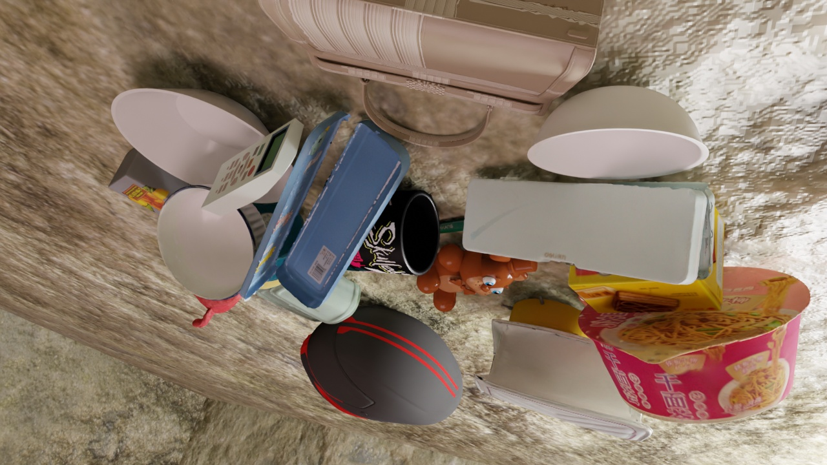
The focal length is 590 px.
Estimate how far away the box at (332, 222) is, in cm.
52.5
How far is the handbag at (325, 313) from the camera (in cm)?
84.9
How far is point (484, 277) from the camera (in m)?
0.619
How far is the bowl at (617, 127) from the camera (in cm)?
38.7
